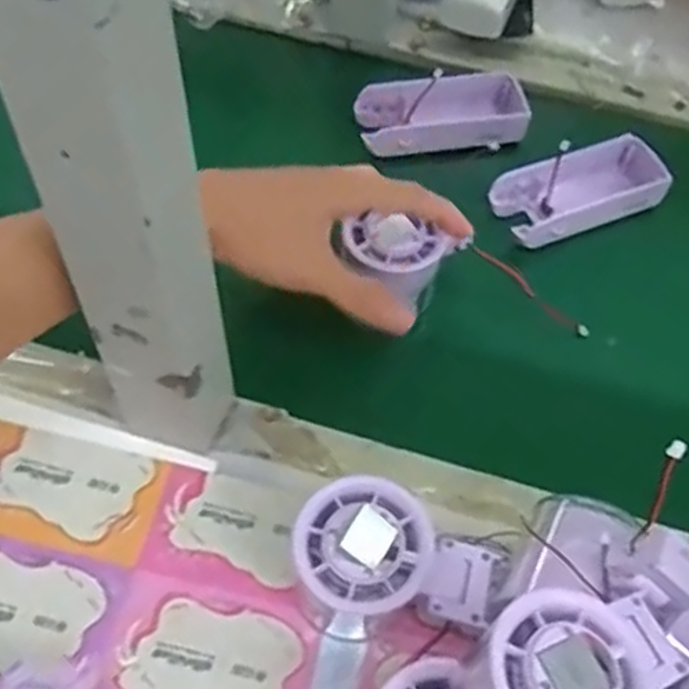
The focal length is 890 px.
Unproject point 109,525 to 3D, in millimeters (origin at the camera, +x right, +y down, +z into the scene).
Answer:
(-110, 85, 417)

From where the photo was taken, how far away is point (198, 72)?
65.1cm

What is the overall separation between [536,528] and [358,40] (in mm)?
396

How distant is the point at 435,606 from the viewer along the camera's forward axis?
1.211ft

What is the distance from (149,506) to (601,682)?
224 millimetres

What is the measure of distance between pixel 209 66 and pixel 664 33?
330mm

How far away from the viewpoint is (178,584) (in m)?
0.41

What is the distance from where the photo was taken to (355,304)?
0.43 meters

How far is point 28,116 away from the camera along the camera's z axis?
10.68 inches

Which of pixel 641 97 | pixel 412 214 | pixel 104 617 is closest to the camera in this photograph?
pixel 104 617

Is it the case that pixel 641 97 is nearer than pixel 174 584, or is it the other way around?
pixel 174 584

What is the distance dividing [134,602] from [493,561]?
162 millimetres

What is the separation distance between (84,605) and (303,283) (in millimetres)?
177

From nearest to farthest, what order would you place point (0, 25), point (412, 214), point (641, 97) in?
point (0, 25) → point (412, 214) → point (641, 97)

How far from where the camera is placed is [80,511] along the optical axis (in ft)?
1.38

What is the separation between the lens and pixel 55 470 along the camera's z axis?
42.9 centimetres

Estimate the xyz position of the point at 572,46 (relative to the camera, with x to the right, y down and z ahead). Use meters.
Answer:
(0.159, -0.207, 0.617)

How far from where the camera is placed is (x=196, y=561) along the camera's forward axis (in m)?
0.41

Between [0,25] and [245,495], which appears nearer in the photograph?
[0,25]

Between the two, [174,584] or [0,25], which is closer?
[0,25]

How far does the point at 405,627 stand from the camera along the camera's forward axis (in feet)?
1.32

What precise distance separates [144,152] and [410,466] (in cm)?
23.5

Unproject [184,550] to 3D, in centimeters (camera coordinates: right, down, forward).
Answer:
(-7.4, 9.6, 41.3)
